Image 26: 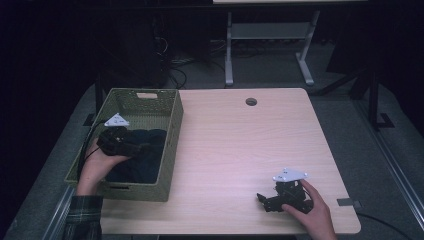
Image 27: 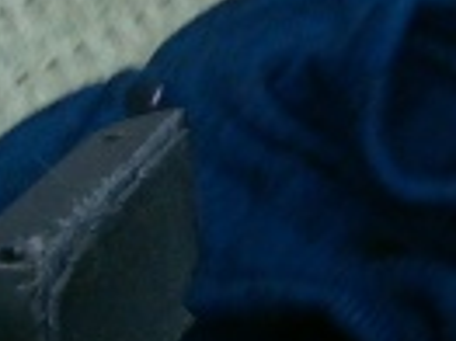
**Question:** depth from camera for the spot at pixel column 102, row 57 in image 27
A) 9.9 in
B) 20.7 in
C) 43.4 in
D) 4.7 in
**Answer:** A

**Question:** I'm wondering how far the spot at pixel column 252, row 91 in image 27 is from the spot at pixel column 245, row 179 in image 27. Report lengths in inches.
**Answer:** 0.9 in

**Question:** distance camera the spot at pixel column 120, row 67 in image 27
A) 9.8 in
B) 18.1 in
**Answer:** A

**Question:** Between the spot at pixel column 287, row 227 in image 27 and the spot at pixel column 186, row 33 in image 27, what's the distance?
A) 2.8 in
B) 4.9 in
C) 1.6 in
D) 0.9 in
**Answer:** A

